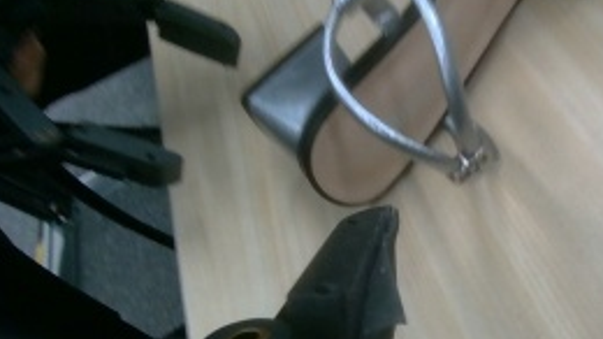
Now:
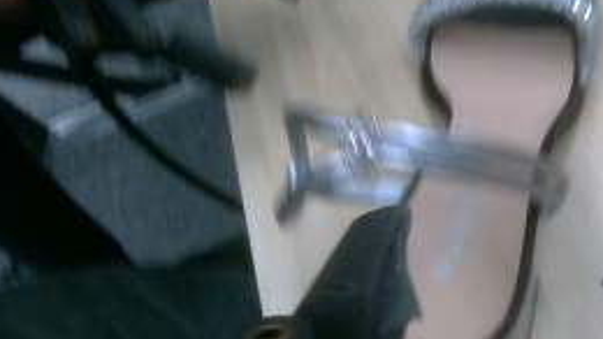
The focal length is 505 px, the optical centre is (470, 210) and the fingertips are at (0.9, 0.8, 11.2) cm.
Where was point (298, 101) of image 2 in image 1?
[241, 175]
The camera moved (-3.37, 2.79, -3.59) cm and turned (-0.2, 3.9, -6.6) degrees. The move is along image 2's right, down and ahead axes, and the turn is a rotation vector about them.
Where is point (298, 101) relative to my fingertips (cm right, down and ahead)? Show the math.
Match in image 1: (241, 175)
Lens distortion: small
With the camera's turn undone = (241, 175) rotated by (0.2, -3.9, 6.6) degrees = (204, 143)
Parallax in x = 204 − 298 = -94 px
Pixels from centre = 204 − 470 = -266 px
Depth = (focal length × move right − pixels from centre × move ahead) ÷ parallax = (505 × (-3.37) − (-266) × (-3.59)) ÷ (-94) = (-1701.85 − 954.94) ÷ (-94) = -2656.79 ÷ (-94) = 28.3 cm
Right of the camera = (x − centre x) × depth ÷ focal length = (298 − 470) × 28.3 ÷ 505 = -9.6 cm
Down from the camera = (y − centre y) × depth ÷ focal length = (101 − 210) × 28.3 ÷ 505 = -6.1 cm
Offset = (right, down, depth) − fingertips = (-9.6, -6.1, 28.3) − (0.9, 0.8, 11.2) = (-10.5, -6.9, 17.1) cm
Is that point where the fingertips would close? no
